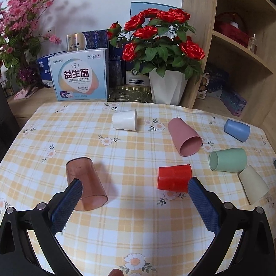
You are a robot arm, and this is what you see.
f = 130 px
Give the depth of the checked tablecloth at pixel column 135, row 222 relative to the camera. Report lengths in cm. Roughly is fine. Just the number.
22

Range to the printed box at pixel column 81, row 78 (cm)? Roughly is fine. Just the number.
50

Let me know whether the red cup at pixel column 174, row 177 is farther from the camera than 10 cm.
Yes

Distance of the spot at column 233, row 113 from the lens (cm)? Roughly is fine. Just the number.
62

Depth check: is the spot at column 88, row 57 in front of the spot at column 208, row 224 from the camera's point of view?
No

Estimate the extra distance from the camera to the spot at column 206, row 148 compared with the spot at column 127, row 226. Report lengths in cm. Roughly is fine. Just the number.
17

